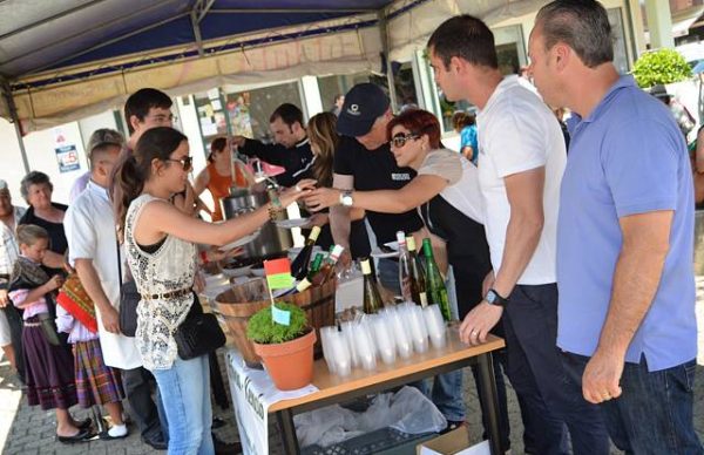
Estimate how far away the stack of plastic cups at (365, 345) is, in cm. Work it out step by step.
Edges: (358, 318), (370, 369)
Real size ≈ 16.8 cm
Apparent size = √((370 − 358)² + (369 − 318)²) = 52 px
Focal length ≈ 640 px
Depth = focal length × real size ÷ apparent size = 640 × 16.8 ÷ 52 = 206.8 cm
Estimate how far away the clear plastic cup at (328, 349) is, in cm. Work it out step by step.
Edges: (327, 326), (330, 372)
Real size ≈ 15.1 cm
Apparent size = √((330 − 327)² + (372 − 326)²) = 46 px
Depth = focal length × real size ÷ apparent size = 640 × 15.1 ÷ 46 = 210.1 cm
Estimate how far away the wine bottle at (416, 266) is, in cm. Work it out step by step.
Edges: (413, 236), (419, 304)
Real size ≈ 27.4 cm
Apparent size = √((419 − 413)² + (304 − 236)²) = 68 px
Depth = focal length × real size ÷ apparent size = 640 × 27.4 ÷ 68 = 257.9 cm
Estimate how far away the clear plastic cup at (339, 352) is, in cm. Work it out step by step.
Edges: (336, 327), (338, 375)
Real size ≈ 15.5 cm
Apparent size = √((338 − 336)² + (375 − 327)²) = 48 px
Depth = focal length × real size ÷ apparent size = 640 × 15.5 ÷ 48 = 206.7 cm
